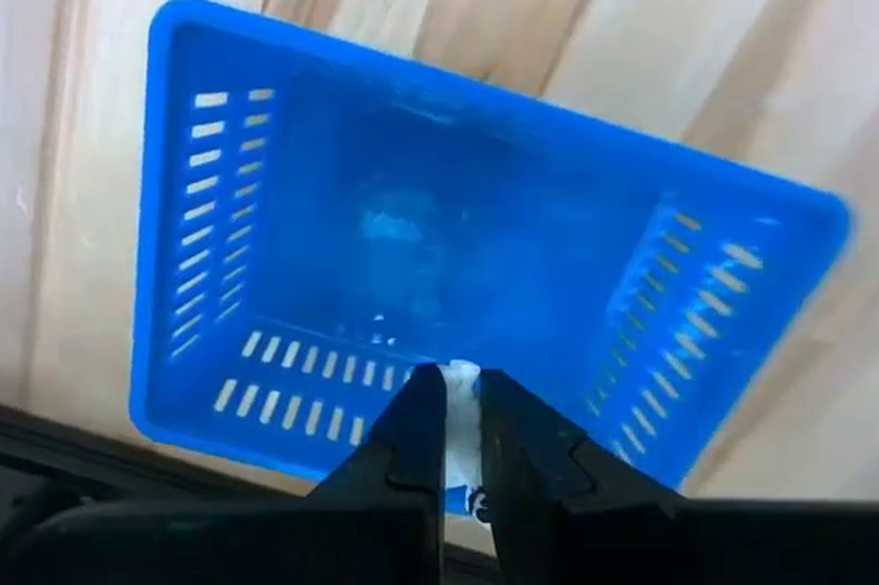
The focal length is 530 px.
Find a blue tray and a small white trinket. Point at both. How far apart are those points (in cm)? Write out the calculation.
Blue tray: pixel (296, 245), depth ≈ 17.9 cm
Small white trinket: pixel (458, 407), depth ≈ 9.1 cm
Offset in the image plane ≈ 6.0 cm
Depth offset = 17.9 - 9.1 = 8.8 cm
Straight-line distance = sqrt(offset in the image plane^2 + depth offset^2) = sqrt(6.0^2 + 8.8^2) = 10.7 cm
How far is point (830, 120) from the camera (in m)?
0.16
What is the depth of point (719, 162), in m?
0.11
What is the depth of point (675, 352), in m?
0.15
